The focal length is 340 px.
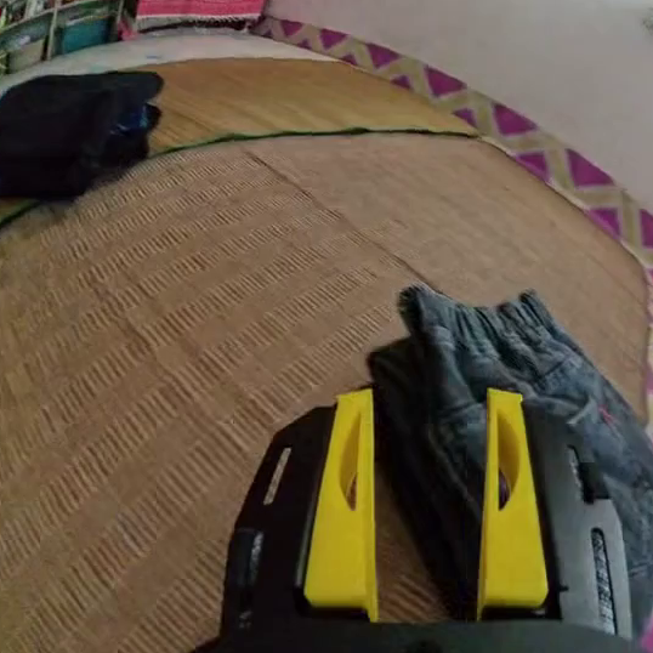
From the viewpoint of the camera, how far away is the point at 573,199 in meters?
1.312

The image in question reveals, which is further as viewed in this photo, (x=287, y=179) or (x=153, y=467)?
(x=287, y=179)

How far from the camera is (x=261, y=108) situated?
0.846 m

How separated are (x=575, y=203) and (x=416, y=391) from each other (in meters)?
1.609

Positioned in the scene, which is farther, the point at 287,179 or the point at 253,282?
the point at 287,179

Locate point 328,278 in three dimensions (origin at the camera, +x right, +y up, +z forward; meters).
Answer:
(0.001, 0.062, 0.456)

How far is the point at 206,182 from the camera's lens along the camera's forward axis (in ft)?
1.808

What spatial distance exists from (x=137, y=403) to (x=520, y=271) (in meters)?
0.684

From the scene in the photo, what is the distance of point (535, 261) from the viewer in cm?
69.2

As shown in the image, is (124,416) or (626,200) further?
(626,200)

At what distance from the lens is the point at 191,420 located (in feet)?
0.938

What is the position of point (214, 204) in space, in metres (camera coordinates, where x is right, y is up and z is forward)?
(-0.175, 0.184, 0.512)

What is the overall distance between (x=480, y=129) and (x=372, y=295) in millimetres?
1582

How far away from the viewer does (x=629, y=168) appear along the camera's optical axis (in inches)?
42.18

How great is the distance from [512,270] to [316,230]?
39.9 centimetres

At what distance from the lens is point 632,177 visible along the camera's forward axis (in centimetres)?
107.4

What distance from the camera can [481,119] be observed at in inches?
58.39

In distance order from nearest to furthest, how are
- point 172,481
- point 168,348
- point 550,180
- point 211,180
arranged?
point 172,481, point 168,348, point 211,180, point 550,180

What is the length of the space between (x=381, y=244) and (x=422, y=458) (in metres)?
0.367

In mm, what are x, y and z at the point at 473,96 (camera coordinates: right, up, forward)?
(640, 1209, 1459)

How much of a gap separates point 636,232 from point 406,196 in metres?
1.324

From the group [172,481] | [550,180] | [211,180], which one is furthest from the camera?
[550,180]

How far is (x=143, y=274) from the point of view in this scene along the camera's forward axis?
0.392 metres
